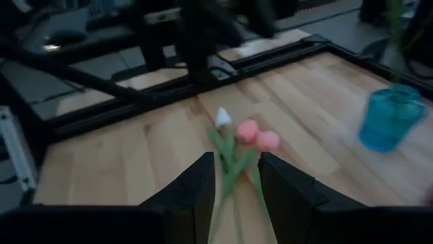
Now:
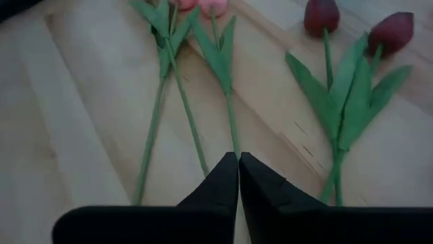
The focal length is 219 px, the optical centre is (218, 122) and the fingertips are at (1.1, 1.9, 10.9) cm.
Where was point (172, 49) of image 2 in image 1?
[234, 174]
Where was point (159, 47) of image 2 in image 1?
[224, 172]
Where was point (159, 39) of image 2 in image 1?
[224, 165]
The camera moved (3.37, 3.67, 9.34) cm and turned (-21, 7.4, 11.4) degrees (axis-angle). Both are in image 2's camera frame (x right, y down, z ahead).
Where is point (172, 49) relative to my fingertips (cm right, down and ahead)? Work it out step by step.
Match in image 1: (234, 174)
Lens distortion: small
Without the rotation = (234, 174) rotated by (21, -7.4, -11.4) degrees = (207, 92)
Parallax in y = 92 - 49 = 43 px
Pixels from centre = 92 - 122 = -30 px
Depth = (focal length * move down - pixels from centre * move ahead) / parallax = (219 * 3.67 - (-30) * 9.34) / 43 = (803.73 - (-280.2)) / 43 = 1083.93 / 43 = 25.2 cm
Right of the camera = (x - centre x) * depth / focal length = (172 - 218) * 25.2 / 219 = -5.3 cm
Down from the camera = (y - centre y) * depth / focal length = (49 - 122) * 25.2 / 219 = -8.4 cm
Offset = (right, down, depth) - fingertips = (-5.3, -8.4, 25.2) - (1.1, 1.9, 10.9) = (-6.4, -10.3, 14.3) cm
Between the fingers? no
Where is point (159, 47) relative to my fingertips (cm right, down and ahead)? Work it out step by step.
Match in image 1: (224, 172)
Lens distortion: small
Without the rotation = (224, 172) rotated by (21, -7.4, -11.4) degrees = (197, 92)
Parallax in y = 92 - 47 = 45 px
Pixels from centre = 92 - 122 = -30 px
Depth = (focal length * move down - pixels from centre * move ahead) / parallax = (219 * 3.67 - (-30) * 9.34) / 45 = (803.73 - (-280.2)) / 45 = 1083.93 / 45 = 24.1 cm
Right of the camera = (x - centre x) * depth / focal length = (159 - 218) * 24.1 / 219 = -6.5 cm
Down from the camera = (y - centre y) * depth / focal length = (47 - 122) * 24.1 / 219 = -8.3 cm
Offset = (right, down, depth) - fingertips = (-6.5, -8.3, 24.1) - (1.1, 1.9, 10.9) = (-7.6, -10.2, 13.2) cm
Between the fingers? no
